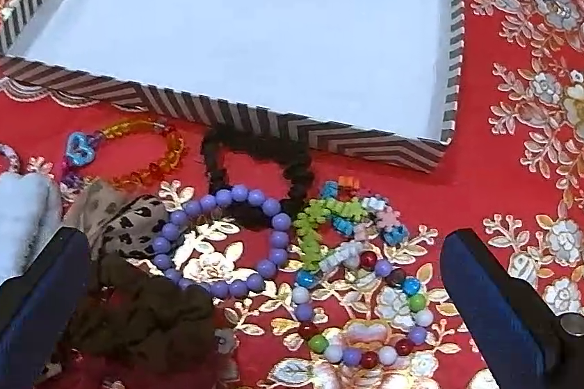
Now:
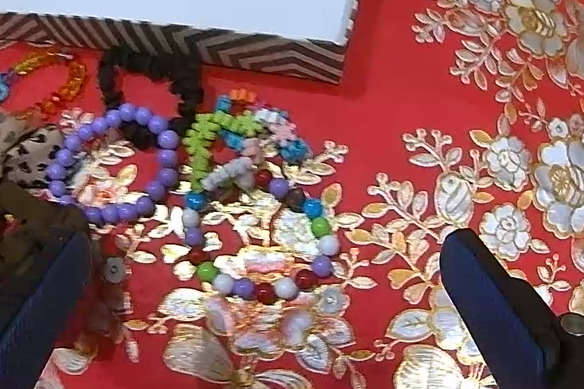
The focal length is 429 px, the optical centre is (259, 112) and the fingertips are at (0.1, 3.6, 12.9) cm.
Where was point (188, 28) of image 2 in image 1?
[305, 119]
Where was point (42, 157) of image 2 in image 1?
[146, 230]
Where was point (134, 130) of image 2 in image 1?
[245, 210]
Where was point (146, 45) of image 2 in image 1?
[254, 127]
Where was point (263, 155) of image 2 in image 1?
[367, 238]
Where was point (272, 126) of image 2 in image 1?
[379, 213]
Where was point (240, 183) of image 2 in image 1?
[349, 263]
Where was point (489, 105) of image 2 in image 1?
[551, 192]
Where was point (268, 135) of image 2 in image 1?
[373, 220]
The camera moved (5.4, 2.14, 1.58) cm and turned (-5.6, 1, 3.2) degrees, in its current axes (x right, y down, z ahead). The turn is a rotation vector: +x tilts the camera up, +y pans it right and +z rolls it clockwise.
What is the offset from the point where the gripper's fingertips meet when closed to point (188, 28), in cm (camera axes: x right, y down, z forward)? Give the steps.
Same point in image 1: (305, 119)
Lens distortion: small
Without the rotation = (305, 119) rotated by (5.6, -1, -3.2) degrees = (297, 75)
Parallax in x = 297 - 188 = 109 px
Pixels from centre = 297 - 259 = 38 px
Depth = (focal length * move right - pixels from centre * move ahead) / parallax = (429 * 5.4 - 38 * 1.58) / 109 = (2316.6 - 60.04) / 109 = 2256.56 / 109 = 20.7 cm
Right of the camera = (x - centre x) * depth / focal length = (188 - 259) * 20.7 / 429 = -3.4 cm
Down from the camera = (y - centre y) * depth / focal length = (28 - 112) * 20.7 / 429 = -4.1 cm
Offset = (right, down, depth) - fingertips = (-3.4, -4.1, 20.7) - (0.1, 3.6, 12.9) = (-3.5, -7.7, 7.8) cm
Would closing now pinch that exact spot? no
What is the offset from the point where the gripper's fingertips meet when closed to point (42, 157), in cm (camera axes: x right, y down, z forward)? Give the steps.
Same point in image 1: (146, 230)
Lens distortion: too large to triangulate
Depth by eye ≈ 20.6 cm
Right of the camera ≈ -11.5 cm
Down from the camera ≈ 2.4 cm
Offset = (right, down, depth) - fingertips = (-11.5, 2.4, 20.6) - (0.1, 3.6, 12.9) = (-11.6, -1.2, 7.7) cm
Would closing now pinch that exact spot? no
